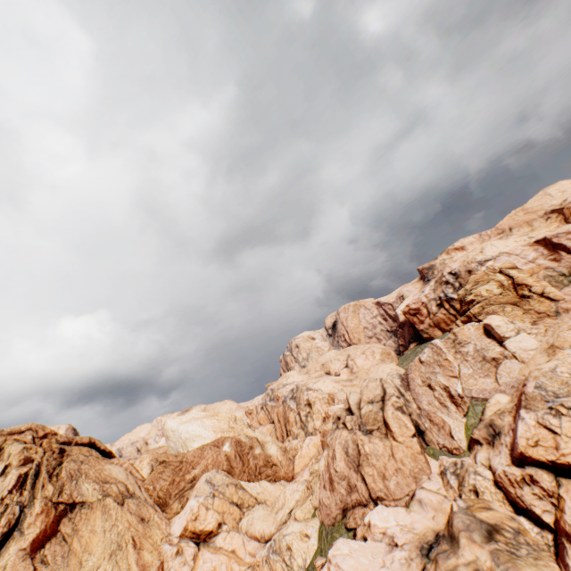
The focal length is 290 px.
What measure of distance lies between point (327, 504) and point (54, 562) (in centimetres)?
2715

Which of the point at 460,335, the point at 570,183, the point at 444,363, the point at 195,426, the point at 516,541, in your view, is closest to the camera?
the point at 516,541

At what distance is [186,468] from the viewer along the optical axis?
1768 inches

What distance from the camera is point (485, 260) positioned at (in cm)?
6838

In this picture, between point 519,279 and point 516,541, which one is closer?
point 516,541

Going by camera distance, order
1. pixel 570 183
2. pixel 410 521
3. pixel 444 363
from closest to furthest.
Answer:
pixel 410 521 → pixel 444 363 → pixel 570 183

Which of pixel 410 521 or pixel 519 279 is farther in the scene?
pixel 519 279

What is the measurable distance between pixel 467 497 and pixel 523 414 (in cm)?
634

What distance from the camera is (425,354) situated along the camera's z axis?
87.8 feet

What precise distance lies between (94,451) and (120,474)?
8196 mm

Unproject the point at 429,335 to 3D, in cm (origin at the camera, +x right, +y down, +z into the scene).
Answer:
(3971, 1365, 7869)

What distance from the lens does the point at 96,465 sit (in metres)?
37.9

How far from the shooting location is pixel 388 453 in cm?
2400

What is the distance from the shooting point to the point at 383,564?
665 inches

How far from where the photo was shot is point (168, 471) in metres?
44.8

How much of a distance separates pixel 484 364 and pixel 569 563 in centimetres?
1339

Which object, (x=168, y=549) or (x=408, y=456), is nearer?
(x=408, y=456)

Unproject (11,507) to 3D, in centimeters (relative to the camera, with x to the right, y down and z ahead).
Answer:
(-2685, 2170, 2794)

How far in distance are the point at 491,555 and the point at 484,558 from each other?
383 millimetres

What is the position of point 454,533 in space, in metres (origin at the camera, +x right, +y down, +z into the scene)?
(9.37, 13.77, 15.82)

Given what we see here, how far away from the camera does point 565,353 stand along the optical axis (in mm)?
19797

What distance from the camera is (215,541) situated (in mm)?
34625

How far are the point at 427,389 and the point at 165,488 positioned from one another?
4025 centimetres
